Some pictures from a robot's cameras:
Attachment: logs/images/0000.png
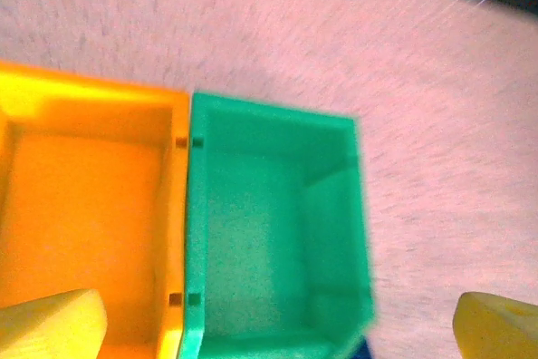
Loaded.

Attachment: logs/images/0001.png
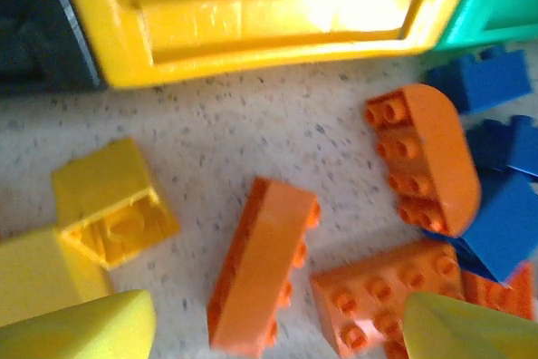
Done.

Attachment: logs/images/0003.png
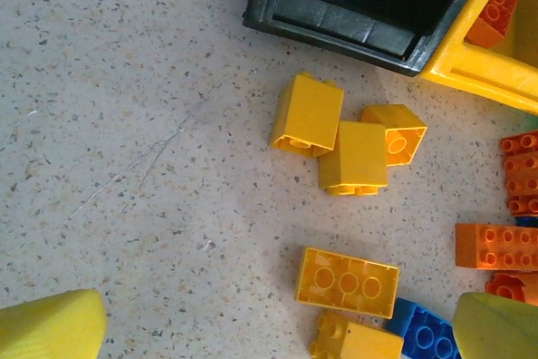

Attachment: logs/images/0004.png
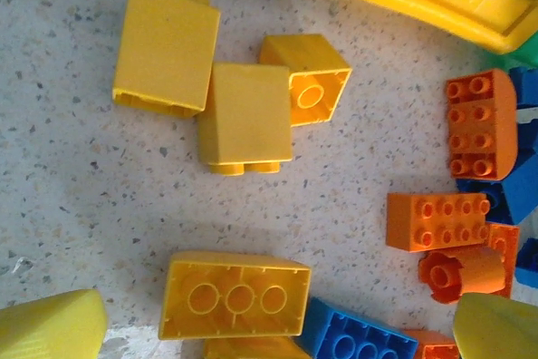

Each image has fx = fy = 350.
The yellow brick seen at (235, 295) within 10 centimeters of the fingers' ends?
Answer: Yes.
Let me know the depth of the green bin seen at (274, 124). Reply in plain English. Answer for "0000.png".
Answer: I'd say 24.8 centimeters.
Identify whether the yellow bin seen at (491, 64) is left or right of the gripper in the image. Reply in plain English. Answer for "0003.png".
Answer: Right!
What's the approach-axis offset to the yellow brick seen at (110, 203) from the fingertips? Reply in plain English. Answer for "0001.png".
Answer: About 3.0 centimeters along the axis.
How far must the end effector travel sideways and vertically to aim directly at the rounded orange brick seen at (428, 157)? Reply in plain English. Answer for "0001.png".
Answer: Jog 5.8 centimeters right and 1.8 centimeters up.
